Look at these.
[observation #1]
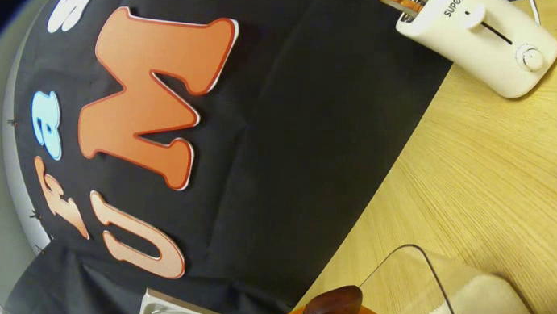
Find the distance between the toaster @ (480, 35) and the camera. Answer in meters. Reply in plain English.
Around 0.170 m.
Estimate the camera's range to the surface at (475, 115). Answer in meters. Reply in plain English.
Estimated at 0.287 m.
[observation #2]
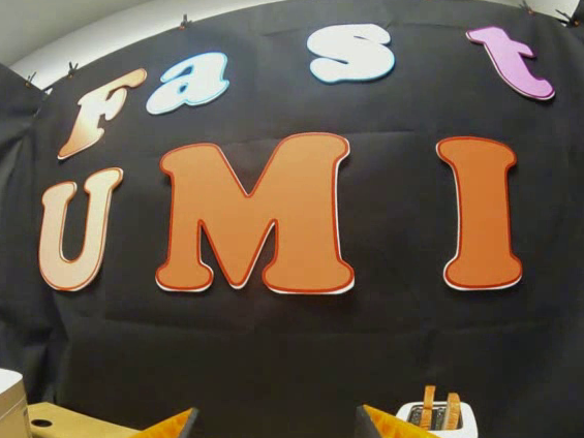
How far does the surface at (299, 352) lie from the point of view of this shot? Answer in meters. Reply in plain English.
The surface at (299, 352) sits about 0.532 m away.
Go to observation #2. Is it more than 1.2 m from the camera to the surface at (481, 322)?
Nope
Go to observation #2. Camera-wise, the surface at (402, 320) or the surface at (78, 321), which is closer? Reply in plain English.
The surface at (402, 320), by the look of it.
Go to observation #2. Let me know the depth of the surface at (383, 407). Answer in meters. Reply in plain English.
Close to 0.493 m.
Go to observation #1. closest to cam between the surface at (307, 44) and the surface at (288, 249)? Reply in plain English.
That's the surface at (307, 44).
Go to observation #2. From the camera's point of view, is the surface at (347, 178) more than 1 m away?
Nope
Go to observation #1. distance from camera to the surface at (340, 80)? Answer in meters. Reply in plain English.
That's 0.417 m.
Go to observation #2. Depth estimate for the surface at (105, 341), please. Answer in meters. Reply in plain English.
I'd say 0.590 m.
